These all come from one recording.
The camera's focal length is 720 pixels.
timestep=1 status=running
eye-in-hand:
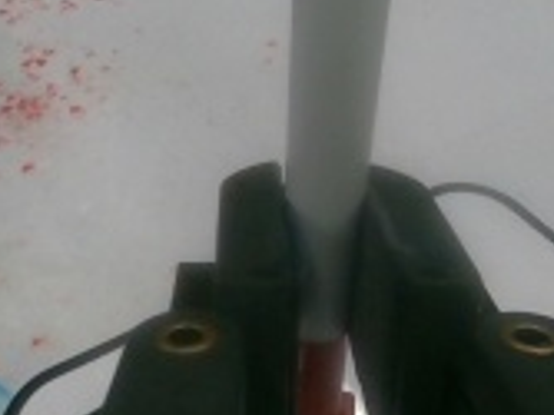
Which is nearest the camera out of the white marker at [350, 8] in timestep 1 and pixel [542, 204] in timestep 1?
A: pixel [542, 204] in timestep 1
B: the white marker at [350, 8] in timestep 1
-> B
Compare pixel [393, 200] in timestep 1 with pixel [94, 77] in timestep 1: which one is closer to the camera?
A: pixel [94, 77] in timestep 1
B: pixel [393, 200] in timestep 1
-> B
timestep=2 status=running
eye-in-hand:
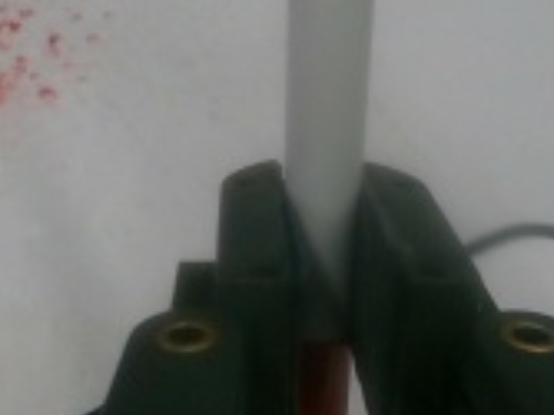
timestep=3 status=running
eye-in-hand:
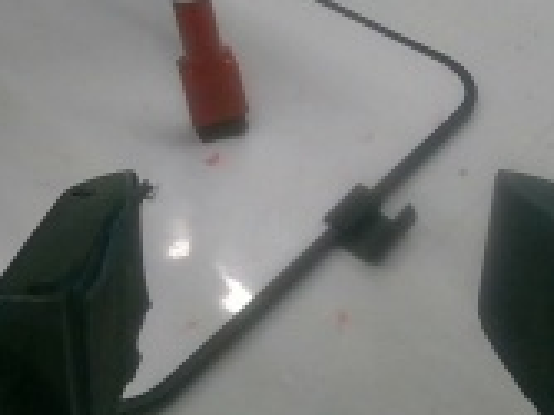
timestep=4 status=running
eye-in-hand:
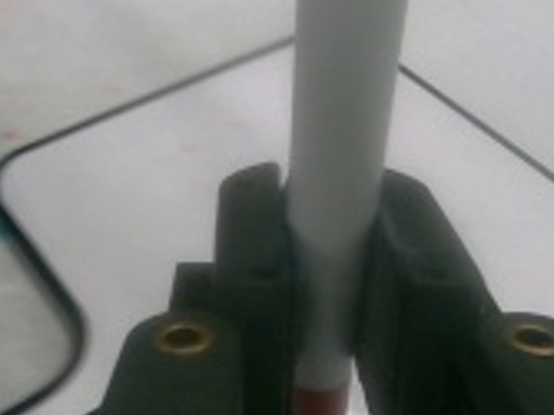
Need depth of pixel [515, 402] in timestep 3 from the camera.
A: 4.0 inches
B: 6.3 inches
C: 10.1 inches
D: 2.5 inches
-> B
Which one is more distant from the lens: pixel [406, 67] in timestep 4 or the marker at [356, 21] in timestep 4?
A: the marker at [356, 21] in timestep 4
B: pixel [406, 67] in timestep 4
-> B
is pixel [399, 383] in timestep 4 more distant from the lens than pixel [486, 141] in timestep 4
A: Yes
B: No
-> B
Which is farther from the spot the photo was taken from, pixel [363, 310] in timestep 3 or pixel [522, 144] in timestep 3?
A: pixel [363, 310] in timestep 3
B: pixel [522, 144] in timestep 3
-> B
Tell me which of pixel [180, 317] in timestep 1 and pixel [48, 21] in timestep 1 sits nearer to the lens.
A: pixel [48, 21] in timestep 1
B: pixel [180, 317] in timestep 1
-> B
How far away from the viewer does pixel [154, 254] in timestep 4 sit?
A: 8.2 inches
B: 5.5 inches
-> A
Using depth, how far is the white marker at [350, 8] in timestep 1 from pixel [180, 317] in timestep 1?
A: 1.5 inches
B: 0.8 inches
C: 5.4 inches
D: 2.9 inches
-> A
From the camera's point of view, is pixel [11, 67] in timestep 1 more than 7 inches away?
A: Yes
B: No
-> A
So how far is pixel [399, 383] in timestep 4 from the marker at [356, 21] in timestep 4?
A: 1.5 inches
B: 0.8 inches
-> A
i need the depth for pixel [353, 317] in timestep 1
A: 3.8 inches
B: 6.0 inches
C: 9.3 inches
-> A
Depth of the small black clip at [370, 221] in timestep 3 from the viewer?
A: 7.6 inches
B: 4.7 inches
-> A
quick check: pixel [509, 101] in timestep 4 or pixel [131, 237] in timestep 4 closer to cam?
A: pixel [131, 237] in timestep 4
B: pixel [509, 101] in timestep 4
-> A
